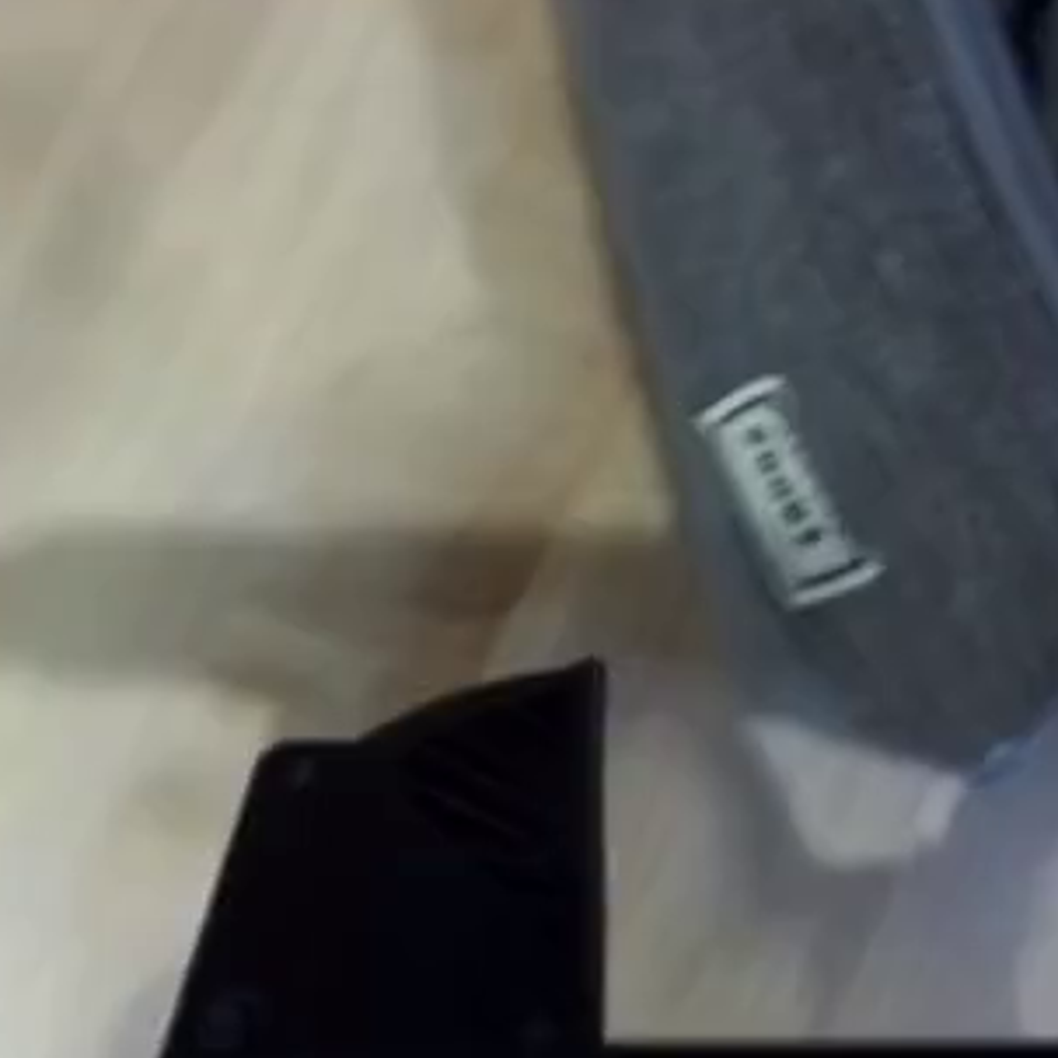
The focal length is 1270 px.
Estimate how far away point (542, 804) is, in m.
0.156
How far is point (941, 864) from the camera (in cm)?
25.5
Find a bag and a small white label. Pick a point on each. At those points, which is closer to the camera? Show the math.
Bag: pixel (906, 130), depth ≈ 17.1 cm
Small white label: pixel (818, 567), depth ≈ 20.9 cm
Depths: 17.1 < 20.9
Answer: bag
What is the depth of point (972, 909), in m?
0.255
